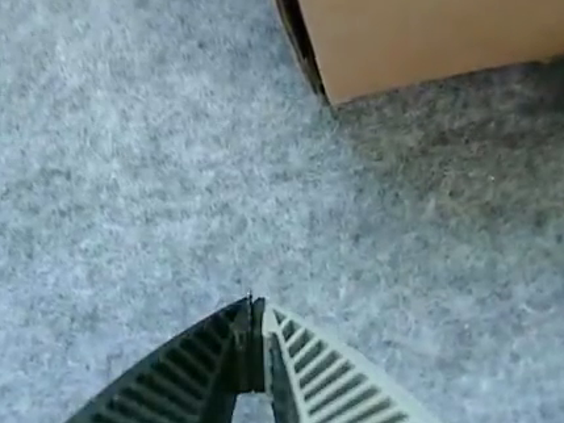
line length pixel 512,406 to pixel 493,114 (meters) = 0.061
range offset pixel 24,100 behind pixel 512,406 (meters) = 0.025
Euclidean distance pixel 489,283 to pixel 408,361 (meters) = 0.024
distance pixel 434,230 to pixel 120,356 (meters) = 0.076
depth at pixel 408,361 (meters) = 0.126
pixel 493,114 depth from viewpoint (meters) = 0.130
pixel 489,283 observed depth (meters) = 0.125
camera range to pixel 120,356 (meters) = 0.135
